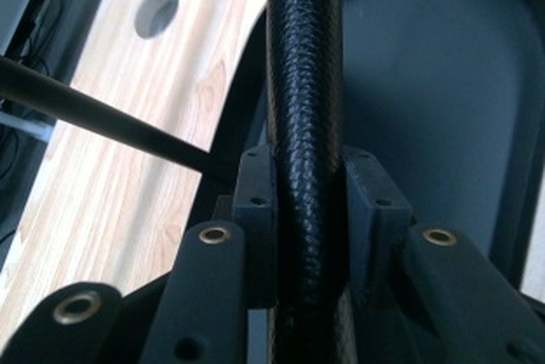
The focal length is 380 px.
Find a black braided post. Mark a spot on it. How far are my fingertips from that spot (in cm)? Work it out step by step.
Where the fingertips would meet: pixel (300, 180), depth ≈ 11.4 cm
Black braided post: pixel (305, 37), depth ≈ 10.2 cm
Forward = object depth - fingertip depth = 10.2 - 11.4 = -1.2 cm
Right of the fingertips ≈ 0.0 cm
Down from the fingertips ≈ -3.9 cm
Distance = sqrt(forward^2 + right^2 + down^2) = sqrt((-1.2)^2 + 0.0^2 + (-3.9)^2) = 4.1 cm
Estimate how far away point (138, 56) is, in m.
0.321
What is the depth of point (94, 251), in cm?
28.3
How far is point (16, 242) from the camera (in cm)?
33.1
